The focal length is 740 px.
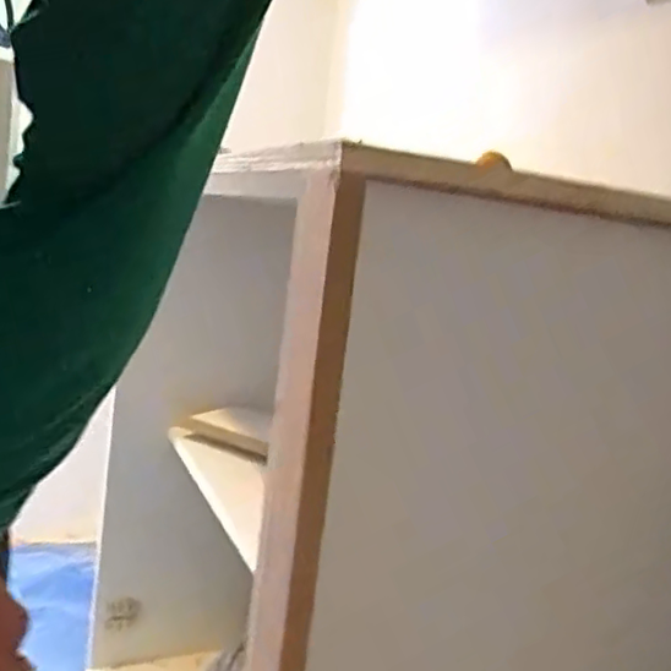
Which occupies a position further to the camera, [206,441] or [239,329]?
[239,329]

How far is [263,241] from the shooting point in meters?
1.186

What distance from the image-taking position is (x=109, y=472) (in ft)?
3.943

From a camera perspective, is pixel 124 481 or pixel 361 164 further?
pixel 124 481

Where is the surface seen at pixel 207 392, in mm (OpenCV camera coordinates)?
(-203, 90, 1200)

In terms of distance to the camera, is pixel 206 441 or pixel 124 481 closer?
pixel 206 441

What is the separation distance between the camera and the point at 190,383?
1214 millimetres

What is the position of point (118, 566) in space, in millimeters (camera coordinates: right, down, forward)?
(-330, 350, 1168)

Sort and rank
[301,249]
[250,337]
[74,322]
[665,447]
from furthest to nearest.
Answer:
[250,337]
[665,447]
[301,249]
[74,322]

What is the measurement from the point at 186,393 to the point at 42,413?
80.5cm

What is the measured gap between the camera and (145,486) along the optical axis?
1.203 meters

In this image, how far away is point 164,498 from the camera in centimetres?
120.0

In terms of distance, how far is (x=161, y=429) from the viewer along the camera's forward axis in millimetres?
1218

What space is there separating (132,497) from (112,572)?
112mm

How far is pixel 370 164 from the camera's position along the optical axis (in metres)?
0.405

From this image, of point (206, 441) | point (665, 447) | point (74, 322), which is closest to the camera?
point (74, 322)

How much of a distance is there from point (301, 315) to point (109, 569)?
0.871 metres

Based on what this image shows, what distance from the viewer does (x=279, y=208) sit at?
3.854 ft

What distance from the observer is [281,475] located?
1.525ft

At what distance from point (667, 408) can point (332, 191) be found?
0.504m

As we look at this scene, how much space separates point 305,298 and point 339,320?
27 millimetres

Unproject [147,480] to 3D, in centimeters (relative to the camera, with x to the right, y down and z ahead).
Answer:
(-29.7, 22.9, 120.6)

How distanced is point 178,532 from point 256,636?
734mm
